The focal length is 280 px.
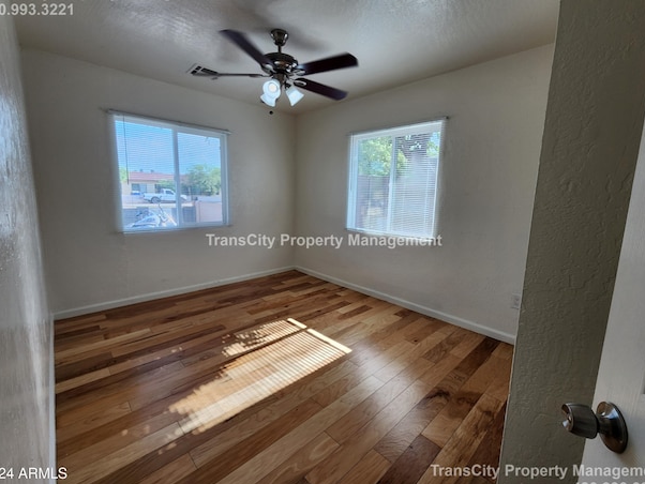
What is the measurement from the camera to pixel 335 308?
316 cm

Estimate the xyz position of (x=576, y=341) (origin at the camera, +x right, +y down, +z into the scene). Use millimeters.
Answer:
(680, 264, 753)

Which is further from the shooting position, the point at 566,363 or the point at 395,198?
the point at 395,198

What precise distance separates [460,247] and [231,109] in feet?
10.3

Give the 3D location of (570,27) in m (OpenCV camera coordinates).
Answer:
(0.63, -0.55, 0.71)

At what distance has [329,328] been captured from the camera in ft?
8.85

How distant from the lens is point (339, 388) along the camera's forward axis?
1865 mm

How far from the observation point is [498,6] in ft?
5.64

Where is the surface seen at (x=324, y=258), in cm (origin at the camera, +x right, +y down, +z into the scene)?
(3, 24, 417)

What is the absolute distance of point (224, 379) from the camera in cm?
193

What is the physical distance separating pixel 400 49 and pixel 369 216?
1.75m

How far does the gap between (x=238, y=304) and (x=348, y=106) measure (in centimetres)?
274

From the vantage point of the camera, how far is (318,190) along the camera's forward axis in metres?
4.04

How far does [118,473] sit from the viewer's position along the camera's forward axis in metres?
1.27

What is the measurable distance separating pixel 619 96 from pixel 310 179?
366 centimetres

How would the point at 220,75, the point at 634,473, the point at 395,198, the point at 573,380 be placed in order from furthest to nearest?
the point at 395,198
the point at 220,75
the point at 573,380
the point at 634,473

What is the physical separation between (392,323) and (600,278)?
2.23 metres

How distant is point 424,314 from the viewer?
303 centimetres

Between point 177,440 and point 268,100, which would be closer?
point 177,440

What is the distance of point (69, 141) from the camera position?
102 inches

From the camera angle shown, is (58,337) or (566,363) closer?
(566,363)

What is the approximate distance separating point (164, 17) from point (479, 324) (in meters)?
3.52

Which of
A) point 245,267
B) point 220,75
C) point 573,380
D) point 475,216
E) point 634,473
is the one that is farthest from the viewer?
point 245,267
